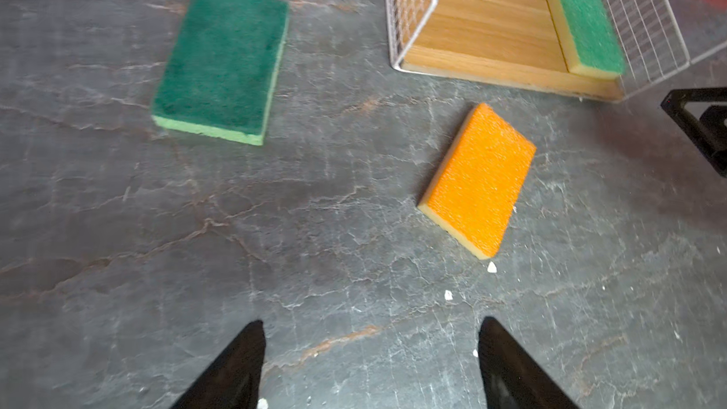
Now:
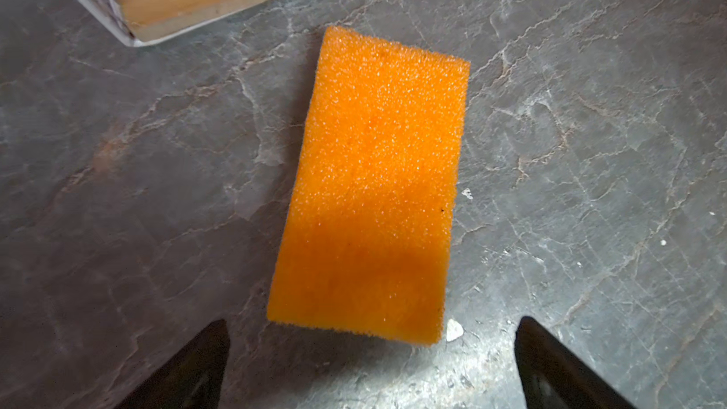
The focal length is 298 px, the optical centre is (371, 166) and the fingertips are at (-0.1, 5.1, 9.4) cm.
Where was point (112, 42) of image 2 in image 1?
[383, 61]
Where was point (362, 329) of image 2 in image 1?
[462, 231]
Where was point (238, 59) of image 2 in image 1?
[431, 95]
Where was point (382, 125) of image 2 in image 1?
[492, 152]
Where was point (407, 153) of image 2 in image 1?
[500, 170]
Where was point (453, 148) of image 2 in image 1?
[520, 180]
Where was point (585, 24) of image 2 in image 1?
[589, 163]
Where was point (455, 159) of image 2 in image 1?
[519, 185]
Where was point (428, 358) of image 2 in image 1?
[477, 273]
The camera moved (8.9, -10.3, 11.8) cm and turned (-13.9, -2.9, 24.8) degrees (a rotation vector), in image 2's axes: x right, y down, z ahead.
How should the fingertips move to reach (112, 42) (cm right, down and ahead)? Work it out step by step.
In image 1: (383, 61)
Lens distortion: small
With the camera's turn undone = (383, 61) rotated by (13.9, 2.9, -24.8) degrees = (332, -25)
Shift in x = 332 - 112 = 220 px
Pixels from centre = 332 - 371 = -39 px
Depth = (focal length * move right - pixels from centre * move ahead) / shift = (298 * 8.9 - (-39) * 11.8) / 220 = (2652.2 - (-460.2)) / 220 = 3112.4 / 220 = 14.1 cm
Right of the camera ≈ -12.3 cm
Down from the camera ≈ -5.5 cm
From the fingertips = (right, down, depth) - fingertips = (-12.3, -5.5, 14.1) - (-0.1, 5.1, 9.4) = (-12.2, -10.6, 4.7) cm
Is that point where the fingertips would close? no
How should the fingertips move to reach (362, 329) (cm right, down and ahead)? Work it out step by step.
In image 1: (462, 231)
Lens distortion: small
With the camera's turn undone = (462, 231) rotated by (13.9, 2.9, -24.8) degrees = (481, 113)
Shift in y = 113 - 329 = -216 px
Pixels from centre = 113 - 166 = -53 px
Depth = (focal length * move down - pixels from centre * move ahead) / shift = (298 * (-10.3) - (-53) * 11.8) / (-216) = (-3069.4 - (-625.4)) / (-216) = -2444 / (-216) = 11.3 cm
Right of the camera ≈ -0.4 cm
Down from the camera ≈ 5.8 cm
From the fingertips = (right, down, depth) - fingertips = (-0.4, 5.8, 11.3) - (-0.1, 5.1, 9.4) = (-0.3, 0.7, 1.9) cm
Is that point where the fingertips would close? maybe
